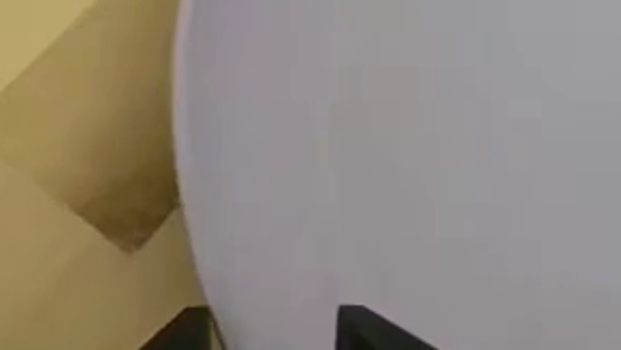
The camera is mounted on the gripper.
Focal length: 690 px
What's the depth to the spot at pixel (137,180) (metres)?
Approximately 0.140 metres
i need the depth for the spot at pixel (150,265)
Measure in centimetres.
Approximately 13.4 centimetres
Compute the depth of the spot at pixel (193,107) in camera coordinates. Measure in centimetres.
Approximately 12.8 centimetres
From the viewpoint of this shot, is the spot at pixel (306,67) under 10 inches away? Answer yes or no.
Yes
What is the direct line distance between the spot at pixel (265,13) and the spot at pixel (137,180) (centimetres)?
Approximately 4.4 centimetres
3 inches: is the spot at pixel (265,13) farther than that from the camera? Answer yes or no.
Yes
